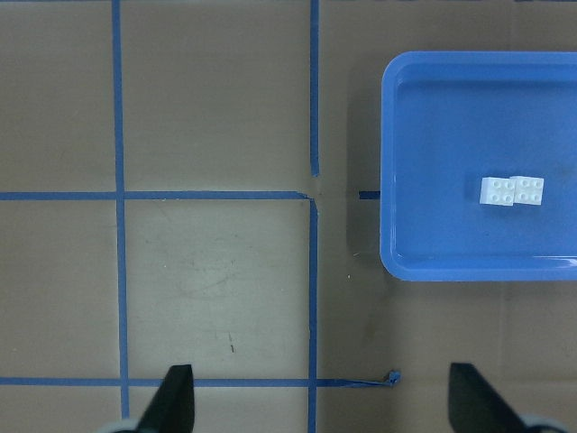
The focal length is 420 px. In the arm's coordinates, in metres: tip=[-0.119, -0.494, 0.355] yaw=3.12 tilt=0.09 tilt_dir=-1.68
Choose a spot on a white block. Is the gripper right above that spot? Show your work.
White block: pixel (498, 189)
Spot straight below the gripper: (301, 258)
Offset right in the picture ≈ 0.235 m
Offset up in the picture ≈ 0.079 m
Picture right, in the arm's axes = (cos(yaw), sin(yaw)) = (cos(3.12), sin(3.12)) = (-1.000, 0.022)
Picture up, in the arm's axes = (-sin(yaw), cos(yaw)) = (-0.022, -1.000)
Move = offset right * picture right + offset up * picture up = 0.235 * (-1.000, 0.022) + 0.079 * (-0.022, -1.000) = (-0.237, -0.074) m
New position = tip + move = (-0.119, -0.494) + (-0.237, -0.074) = (-0.356, -0.568) m
Length of the move = sqrt((-0.237)^2 + (-0.074)^2) = 0.248 m
Lined up (within 0.02 m)? 0.248 >= 0.02, so no
